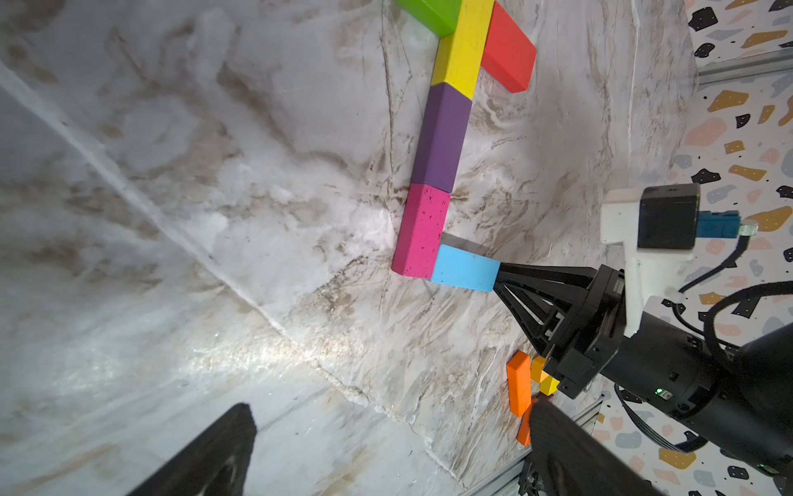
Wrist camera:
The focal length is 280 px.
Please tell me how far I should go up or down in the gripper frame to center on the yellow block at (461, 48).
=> 119mm up.
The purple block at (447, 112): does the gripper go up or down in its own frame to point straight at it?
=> Up.
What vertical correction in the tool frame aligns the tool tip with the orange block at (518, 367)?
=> 175mm down.
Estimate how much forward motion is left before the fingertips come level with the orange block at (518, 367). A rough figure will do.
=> 181mm.
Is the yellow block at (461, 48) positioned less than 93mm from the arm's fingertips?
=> No.
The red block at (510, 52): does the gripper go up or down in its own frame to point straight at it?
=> Up.
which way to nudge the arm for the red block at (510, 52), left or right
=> Right.
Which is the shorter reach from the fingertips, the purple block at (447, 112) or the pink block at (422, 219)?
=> The pink block.
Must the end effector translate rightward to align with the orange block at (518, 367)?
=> Yes.
